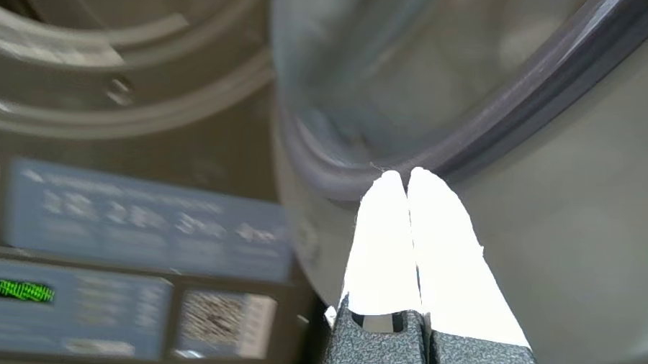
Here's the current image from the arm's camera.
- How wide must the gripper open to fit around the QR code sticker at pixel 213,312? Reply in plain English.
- The span of the QR code sticker at pixel 213,312 from edge to edge is 7 cm.
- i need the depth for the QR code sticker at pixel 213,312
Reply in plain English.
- In camera coordinates, the QR code sticker at pixel 213,312 has a depth of 55 cm.
